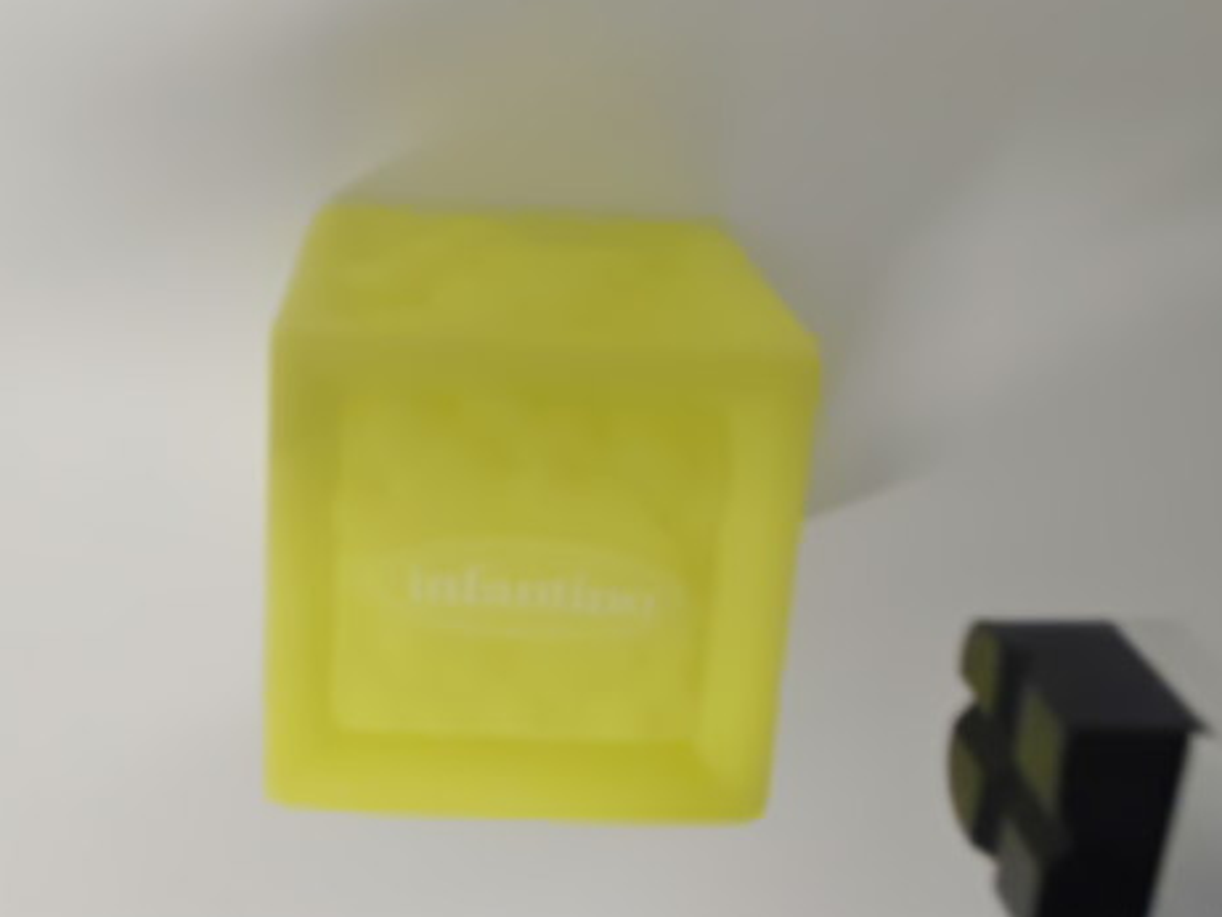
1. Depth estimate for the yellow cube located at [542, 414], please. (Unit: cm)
Close to 13.6 cm.
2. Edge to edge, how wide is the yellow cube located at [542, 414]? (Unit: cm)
Somewhere near 5.5 cm.
